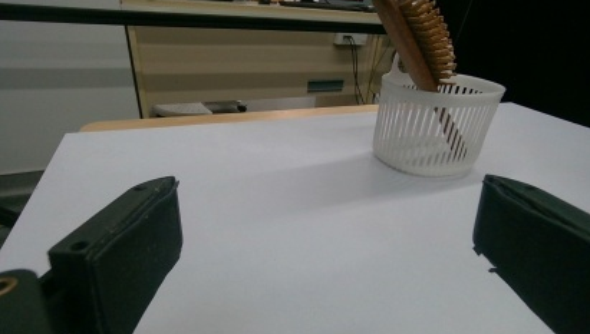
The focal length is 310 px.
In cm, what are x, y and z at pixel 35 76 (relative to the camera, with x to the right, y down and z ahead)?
(-95.8, -33.4, 113.7)

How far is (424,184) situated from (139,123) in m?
0.41

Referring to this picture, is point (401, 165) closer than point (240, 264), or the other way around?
point (240, 264)

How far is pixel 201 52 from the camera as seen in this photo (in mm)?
1340

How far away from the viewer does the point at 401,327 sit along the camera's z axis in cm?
17.8

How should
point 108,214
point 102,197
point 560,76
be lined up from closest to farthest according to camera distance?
point 108,214 < point 102,197 < point 560,76

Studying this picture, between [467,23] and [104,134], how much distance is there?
1.49 m

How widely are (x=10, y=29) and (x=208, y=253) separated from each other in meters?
1.34

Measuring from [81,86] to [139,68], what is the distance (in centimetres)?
22.9

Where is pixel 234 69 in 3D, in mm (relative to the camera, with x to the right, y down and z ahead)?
(-278, -449, 1434)

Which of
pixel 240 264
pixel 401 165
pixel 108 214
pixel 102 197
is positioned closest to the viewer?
pixel 108 214

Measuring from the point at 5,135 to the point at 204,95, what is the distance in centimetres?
77.4

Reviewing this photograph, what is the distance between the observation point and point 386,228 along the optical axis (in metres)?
0.26

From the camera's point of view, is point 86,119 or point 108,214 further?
point 86,119

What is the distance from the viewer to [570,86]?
3.882 feet

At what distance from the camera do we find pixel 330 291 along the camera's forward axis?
0.20 metres

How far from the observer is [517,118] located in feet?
1.90

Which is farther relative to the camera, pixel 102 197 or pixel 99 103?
pixel 99 103

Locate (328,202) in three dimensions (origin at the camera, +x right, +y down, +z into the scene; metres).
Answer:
(0.030, 0.033, 0.287)

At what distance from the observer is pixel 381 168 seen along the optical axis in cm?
35.6

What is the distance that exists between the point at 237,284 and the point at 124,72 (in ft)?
4.27

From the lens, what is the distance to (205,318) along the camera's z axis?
0.572ft

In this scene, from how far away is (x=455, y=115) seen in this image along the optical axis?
0.30m
